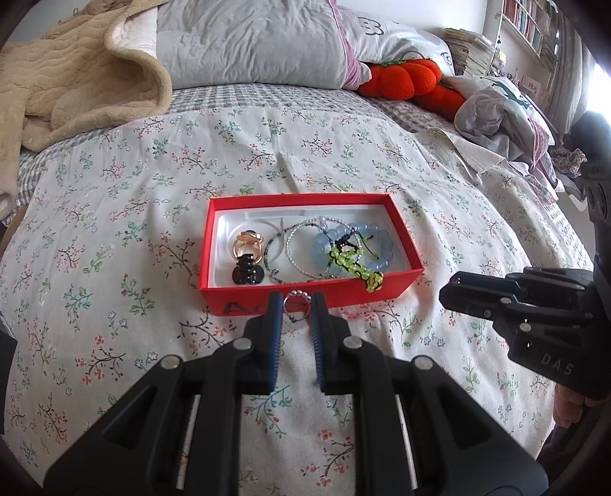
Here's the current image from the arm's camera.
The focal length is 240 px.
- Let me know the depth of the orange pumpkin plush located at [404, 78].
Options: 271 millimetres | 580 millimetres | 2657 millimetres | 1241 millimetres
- 580 millimetres
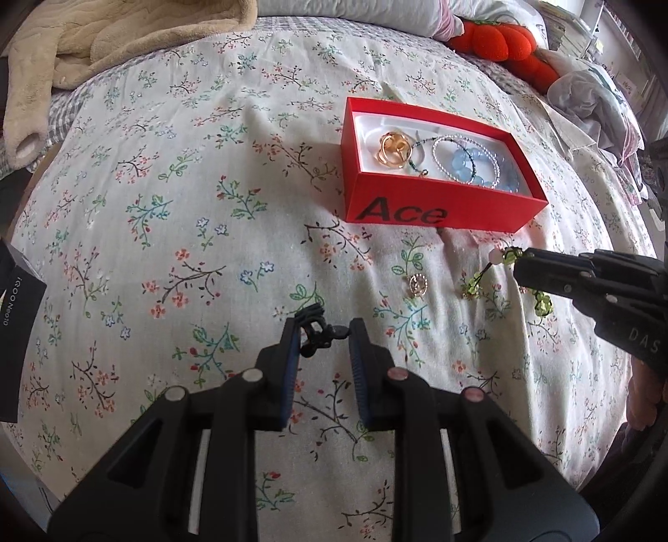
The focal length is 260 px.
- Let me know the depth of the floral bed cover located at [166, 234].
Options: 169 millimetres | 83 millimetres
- 169 millimetres
